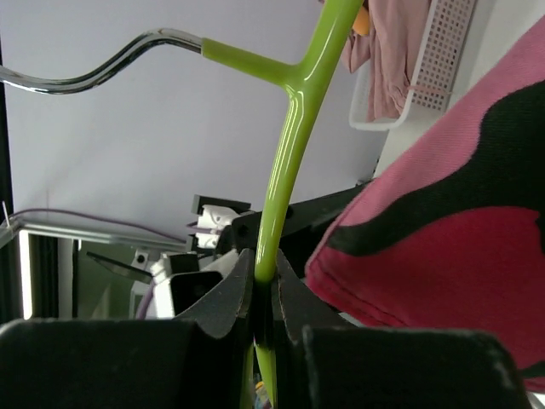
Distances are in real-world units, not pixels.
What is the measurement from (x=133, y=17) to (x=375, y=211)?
82.7 cm

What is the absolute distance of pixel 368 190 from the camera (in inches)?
5.55

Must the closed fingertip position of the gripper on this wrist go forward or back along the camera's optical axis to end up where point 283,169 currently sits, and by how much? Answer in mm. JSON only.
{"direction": "back", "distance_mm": 62}

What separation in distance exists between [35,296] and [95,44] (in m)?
3.840

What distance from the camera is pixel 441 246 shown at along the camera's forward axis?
0.132m

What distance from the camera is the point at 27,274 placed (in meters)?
3.346

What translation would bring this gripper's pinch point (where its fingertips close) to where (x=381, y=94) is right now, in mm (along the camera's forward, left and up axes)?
(486, -213, 237)

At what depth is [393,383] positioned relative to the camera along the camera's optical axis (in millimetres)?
31

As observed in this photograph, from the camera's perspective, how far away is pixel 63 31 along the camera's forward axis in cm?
74.0

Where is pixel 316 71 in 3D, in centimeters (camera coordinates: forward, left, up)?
(7.4, -1.0, 3.0)

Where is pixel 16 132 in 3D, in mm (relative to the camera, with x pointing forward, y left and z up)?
(819, 636, 186)

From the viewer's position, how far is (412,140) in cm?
73.7

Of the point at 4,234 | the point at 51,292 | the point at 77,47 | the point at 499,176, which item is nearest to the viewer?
the point at 499,176

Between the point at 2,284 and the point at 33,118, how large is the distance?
302.7cm

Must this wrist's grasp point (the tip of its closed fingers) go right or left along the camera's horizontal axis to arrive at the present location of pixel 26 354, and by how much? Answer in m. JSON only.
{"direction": "left", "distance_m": 0.020}

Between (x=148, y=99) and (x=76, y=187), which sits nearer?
(x=148, y=99)

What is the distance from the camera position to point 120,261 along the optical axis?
0.982 meters

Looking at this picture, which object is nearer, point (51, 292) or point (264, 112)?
point (264, 112)

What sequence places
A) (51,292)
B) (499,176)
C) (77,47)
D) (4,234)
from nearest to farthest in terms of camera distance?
(499,176) → (77,47) → (4,234) → (51,292)

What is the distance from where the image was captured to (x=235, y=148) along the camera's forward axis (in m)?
0.903

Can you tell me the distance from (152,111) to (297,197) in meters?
0.459

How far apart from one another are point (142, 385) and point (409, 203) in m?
0.121

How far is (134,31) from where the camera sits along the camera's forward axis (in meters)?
0.758

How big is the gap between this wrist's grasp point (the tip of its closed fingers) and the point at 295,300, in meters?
0.062

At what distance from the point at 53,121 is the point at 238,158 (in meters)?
0.467

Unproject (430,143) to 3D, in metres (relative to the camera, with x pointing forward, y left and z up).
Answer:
(0.125, -0.060, 0.024)
